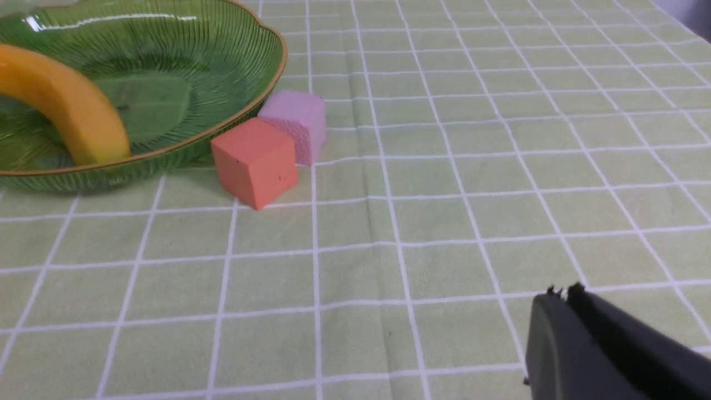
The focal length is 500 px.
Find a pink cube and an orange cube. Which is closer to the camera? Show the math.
Pink cube: at (295, 109), depth ≈ 34.7 cm
Orange cube: at (253, 149), depth ≈ 31.5 cm
Depths: 31.5 < 34.7
Closer: orange cube
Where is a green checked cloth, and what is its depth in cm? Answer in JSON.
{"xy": [509, 178], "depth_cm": 36.2}
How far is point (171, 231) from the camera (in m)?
0.313
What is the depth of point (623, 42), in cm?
53.0
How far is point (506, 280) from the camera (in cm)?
29.4
